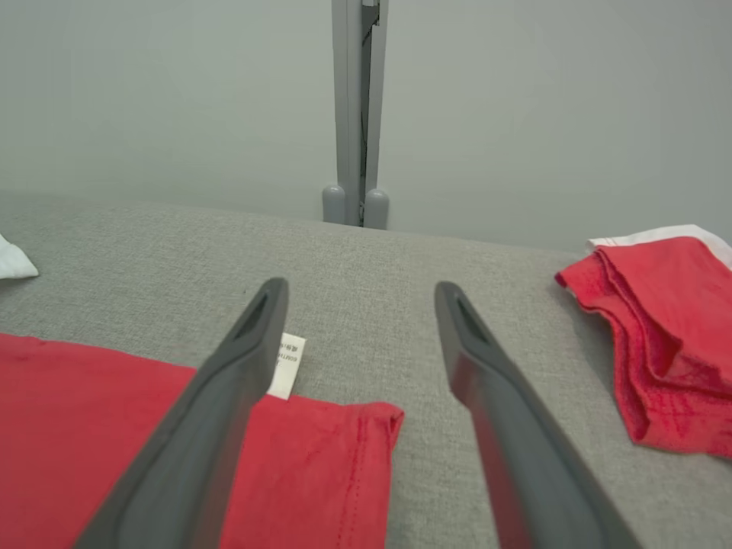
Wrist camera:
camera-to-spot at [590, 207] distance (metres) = 0.561
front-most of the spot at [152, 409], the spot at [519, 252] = spot at [152, 409]
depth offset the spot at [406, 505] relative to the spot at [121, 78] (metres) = -0.395
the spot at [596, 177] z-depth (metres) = 0.527
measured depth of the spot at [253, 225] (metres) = 0.329
